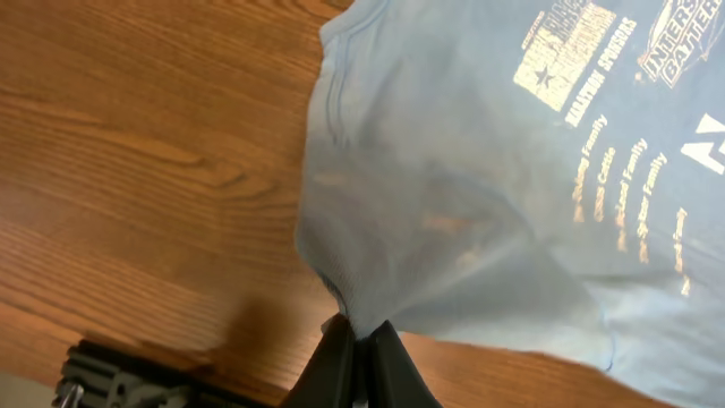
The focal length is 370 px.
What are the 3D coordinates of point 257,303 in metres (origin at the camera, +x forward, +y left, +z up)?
(0.343, 0.099, -0.092)

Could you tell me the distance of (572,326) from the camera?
32.4 centimetres

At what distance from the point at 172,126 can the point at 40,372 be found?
0.899ft

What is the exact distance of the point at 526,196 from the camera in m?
0.318

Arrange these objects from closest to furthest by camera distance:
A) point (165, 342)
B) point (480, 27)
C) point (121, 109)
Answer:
point (480, 27) → point (121, 109) → point (165, 342)

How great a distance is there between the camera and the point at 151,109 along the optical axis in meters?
0.324

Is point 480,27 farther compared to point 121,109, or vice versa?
point 121,109

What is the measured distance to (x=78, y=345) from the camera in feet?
1.145

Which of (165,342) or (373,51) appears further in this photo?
(165,342)

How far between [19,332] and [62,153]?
17.9cm

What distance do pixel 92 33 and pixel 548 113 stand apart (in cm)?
40.1

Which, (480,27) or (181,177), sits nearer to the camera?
(480,27)

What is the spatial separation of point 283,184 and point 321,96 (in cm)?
8.3

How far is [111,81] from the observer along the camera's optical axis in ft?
1.057

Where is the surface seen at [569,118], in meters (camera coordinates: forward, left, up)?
(0.311, -0.175, 0.074)

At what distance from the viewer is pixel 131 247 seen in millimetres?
339

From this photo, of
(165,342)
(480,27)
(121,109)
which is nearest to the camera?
(480,27)

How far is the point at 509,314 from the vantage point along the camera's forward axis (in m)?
0.323

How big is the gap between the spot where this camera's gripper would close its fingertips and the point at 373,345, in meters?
0.019

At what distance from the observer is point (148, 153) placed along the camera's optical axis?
32.9cm

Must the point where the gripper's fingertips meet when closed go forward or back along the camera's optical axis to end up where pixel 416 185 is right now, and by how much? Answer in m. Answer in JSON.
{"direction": "forward", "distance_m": 0.219}

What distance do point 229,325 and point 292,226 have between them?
0.114 metres

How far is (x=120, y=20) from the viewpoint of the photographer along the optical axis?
0.316 meters

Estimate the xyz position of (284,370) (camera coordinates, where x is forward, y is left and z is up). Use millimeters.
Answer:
(350, 75, -158)

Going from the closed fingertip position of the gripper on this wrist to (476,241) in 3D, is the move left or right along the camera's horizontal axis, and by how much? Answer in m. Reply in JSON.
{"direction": "right", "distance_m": 0.096}

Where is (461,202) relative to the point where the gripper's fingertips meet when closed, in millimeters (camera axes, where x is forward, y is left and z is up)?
(219, -84, 36)

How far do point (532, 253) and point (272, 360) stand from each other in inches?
10.18
